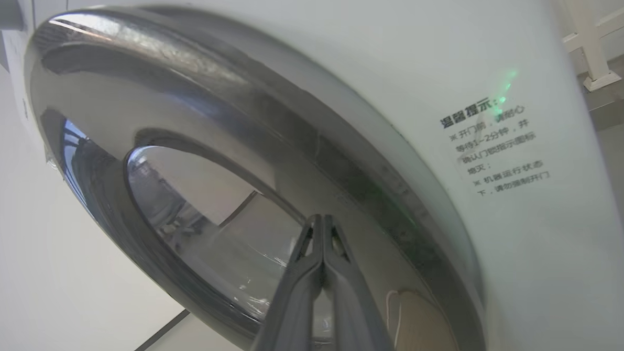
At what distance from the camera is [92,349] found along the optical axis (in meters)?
1.222

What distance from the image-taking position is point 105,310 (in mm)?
1237

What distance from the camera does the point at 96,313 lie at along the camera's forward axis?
4.028 ft

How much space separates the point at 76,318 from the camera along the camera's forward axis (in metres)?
1.194
